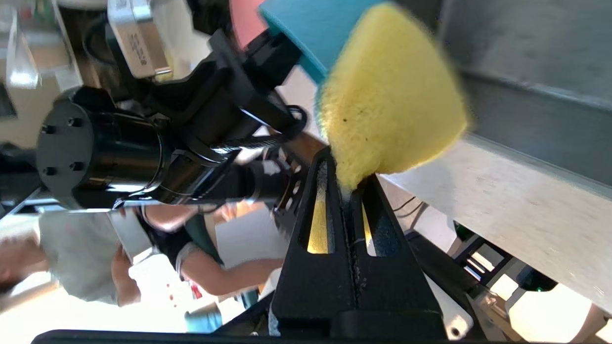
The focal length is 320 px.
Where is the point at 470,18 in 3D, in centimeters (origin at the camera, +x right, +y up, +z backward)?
(26.1, 24.3, -49.2)

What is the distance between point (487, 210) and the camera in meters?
0.336

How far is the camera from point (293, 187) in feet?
2.171

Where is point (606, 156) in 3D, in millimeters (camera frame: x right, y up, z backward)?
(279, 14, -286)

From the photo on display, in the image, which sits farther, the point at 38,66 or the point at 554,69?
the point at 38,66

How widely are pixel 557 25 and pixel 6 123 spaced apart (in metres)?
3.915

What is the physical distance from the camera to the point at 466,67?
0.514m

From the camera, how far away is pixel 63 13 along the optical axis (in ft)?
3.396

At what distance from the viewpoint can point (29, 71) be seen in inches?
42.08

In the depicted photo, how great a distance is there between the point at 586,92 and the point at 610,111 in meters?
0.037

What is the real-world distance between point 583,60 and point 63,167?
567mm

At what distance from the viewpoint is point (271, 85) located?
269 mm

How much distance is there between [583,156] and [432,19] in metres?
0.355

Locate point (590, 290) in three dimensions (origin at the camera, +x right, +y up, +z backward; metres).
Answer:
(0.253, -0.106, -0.276)

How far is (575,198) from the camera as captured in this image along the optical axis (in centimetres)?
26.2

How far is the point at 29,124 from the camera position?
295.7 cm

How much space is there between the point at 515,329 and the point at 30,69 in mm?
1827

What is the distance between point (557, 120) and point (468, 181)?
13.5cm

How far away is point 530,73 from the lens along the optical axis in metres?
0.442

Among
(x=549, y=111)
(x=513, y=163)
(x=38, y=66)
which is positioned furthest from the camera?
(x=38, y=66)

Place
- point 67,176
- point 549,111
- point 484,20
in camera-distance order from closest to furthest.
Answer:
1. point 67,176
2. point 549,111
3. point 484,20

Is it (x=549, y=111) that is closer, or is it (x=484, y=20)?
(x=549, y=111)

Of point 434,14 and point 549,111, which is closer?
point 549,111
